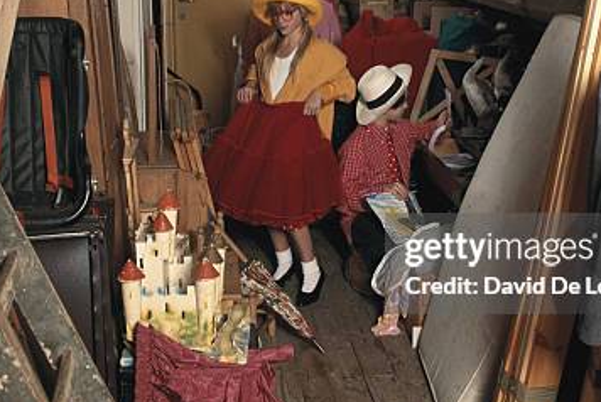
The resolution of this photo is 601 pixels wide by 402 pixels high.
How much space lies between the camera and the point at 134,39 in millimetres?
4131

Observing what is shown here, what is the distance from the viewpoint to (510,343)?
8.95 feet

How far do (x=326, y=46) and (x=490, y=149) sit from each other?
1061mm

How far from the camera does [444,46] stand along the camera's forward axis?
4.85 metres

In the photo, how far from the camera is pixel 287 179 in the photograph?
3.94 meters

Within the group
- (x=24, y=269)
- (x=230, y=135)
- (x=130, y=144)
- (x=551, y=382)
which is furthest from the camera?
(x=230, y=135)

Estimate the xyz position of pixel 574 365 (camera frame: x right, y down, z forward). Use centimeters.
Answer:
(78, 47, 269)

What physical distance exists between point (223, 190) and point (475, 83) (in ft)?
4.08

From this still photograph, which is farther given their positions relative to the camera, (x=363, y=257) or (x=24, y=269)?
(x=363, y=257)

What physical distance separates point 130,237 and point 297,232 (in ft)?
3.10

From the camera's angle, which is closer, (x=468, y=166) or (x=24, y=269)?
(x=24, y=269)

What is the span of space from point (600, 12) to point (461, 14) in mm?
2803

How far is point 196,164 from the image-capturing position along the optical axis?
3551 mm

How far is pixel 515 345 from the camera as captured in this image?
270cm

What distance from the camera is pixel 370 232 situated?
13.6ft

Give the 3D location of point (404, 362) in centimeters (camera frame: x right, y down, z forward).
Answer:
(40, 61, 361)

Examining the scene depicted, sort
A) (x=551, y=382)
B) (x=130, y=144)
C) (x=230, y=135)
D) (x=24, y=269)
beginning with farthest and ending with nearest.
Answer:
(x=230, y=135) → (x=130, y=144) → (x=551, y=382) → (x=24, y=269)

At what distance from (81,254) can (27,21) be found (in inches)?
28.0

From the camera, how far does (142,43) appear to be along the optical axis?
4.20 metres

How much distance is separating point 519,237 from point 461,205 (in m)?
0.39

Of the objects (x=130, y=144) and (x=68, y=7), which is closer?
(x=68, y=7)

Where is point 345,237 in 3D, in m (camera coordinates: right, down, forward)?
(0.21, 0.17, 4.48)

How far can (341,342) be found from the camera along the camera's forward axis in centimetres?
378
